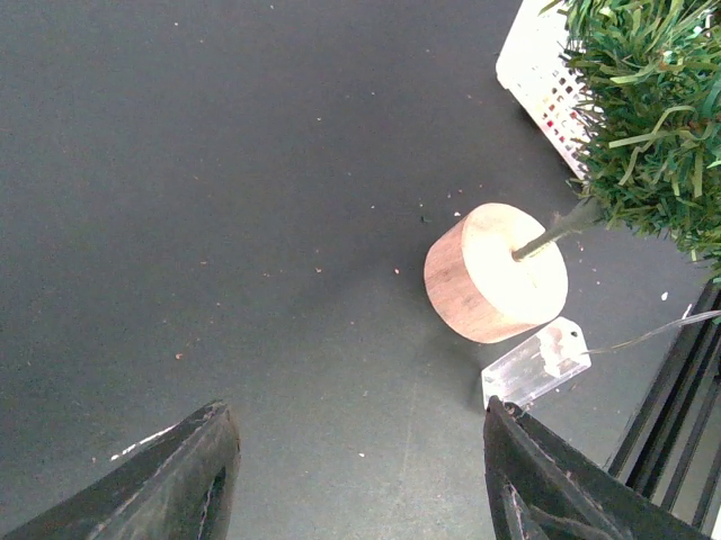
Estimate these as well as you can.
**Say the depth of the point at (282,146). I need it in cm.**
Around 33.1 centimetres

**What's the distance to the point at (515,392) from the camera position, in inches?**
Around 11.0 inches

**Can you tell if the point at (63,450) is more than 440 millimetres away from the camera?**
No

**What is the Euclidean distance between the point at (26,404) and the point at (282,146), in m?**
Around 0.224 metres

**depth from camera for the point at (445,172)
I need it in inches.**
Around 15.4 inches

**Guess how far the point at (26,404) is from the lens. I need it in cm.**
Around 21.0 centimetres

